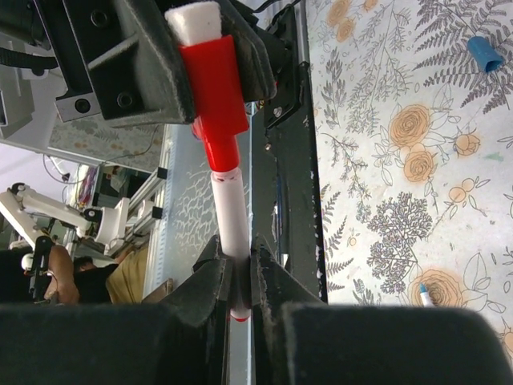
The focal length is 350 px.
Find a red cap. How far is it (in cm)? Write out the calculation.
Location: (210, 59)
Edge pixels: (206, 43), (228, 170)
Apparent size = sqrt((228 - 206)**2 + (170 - 43)**2) = 129 px
Real size ~ 3.1 cm
Distance from the camera = focal length * real size / apparent size = 350 * 3.1 / 129 = 8.4 cm
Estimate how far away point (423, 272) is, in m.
0.265
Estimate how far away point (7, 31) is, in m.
0.198
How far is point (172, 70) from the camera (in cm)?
7.6
